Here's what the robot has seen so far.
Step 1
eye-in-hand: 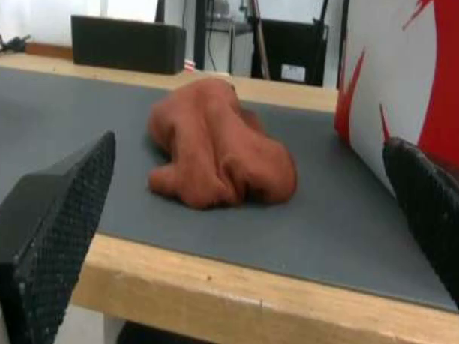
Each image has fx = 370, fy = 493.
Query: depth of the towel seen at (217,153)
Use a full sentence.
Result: In this image, the depth of the towel seen at (217,153) is roughly 26.9cm.
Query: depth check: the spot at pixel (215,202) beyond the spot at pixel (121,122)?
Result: No
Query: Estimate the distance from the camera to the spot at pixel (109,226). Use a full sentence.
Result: The range from the camera to the spot at pixel (109,226) is 22.6cm.
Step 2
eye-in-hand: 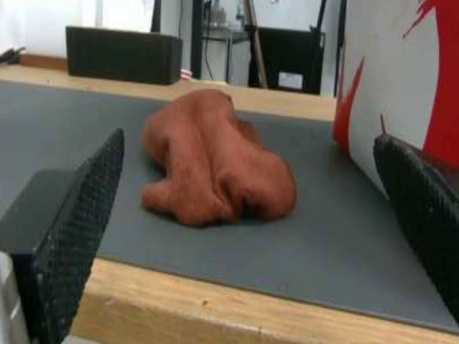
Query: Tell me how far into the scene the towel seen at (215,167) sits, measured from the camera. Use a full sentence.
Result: From the look of it, the towel seen at (215,167) is 25.8cm from the camera.
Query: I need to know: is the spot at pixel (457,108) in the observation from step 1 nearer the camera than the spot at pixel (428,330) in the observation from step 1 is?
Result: No
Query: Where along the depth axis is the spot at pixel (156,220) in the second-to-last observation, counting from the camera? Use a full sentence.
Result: The distance from the camera to the spot at pixel (156,220) in the second-to-last observation is 23.9cm.
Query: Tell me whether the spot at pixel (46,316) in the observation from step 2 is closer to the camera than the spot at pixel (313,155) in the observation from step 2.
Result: Yes
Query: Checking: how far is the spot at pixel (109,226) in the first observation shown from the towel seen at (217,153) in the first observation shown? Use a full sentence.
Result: The distance from the spot at pixel (109,226) in the first observation shown to the towel seen at (217,153) in the first observation shown is 8.6cm.
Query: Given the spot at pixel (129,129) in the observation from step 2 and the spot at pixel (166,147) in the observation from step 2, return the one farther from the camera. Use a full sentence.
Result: Out of the spot at pixel (129,129) in the observation from step 2 and the spot at pixel (166,147) in the observation from step 2, the one further from the camera is the spot at pixel (129,129) in the observation from step 2.
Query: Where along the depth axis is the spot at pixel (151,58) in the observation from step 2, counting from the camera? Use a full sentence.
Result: The image puts the spot at pixel (151,58) in the observation from step 2 at a depth of 74.4cm.
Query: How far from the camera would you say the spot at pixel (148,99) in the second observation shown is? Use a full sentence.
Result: The distance from the camera to the spot at pixel (148,99) in the second observation shown is 61.1cm.
